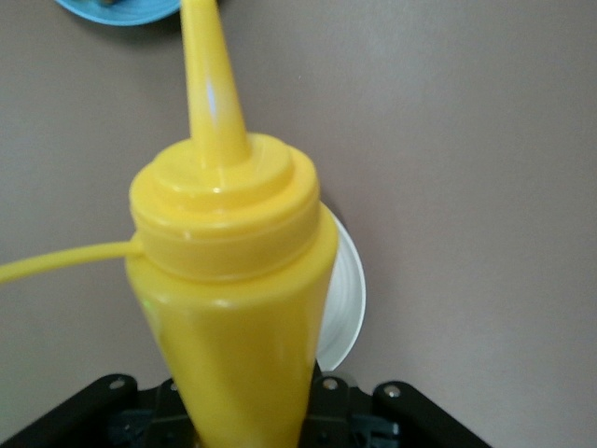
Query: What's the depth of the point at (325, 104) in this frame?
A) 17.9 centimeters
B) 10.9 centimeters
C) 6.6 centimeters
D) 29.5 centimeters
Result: D)
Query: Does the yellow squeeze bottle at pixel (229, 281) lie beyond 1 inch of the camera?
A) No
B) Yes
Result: B)
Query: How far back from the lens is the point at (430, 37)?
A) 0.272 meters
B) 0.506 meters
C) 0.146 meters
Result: A)
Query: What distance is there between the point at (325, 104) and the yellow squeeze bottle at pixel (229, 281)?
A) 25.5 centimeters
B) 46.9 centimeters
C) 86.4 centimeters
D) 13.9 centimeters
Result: A)
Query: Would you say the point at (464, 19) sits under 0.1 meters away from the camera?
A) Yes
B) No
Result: B)
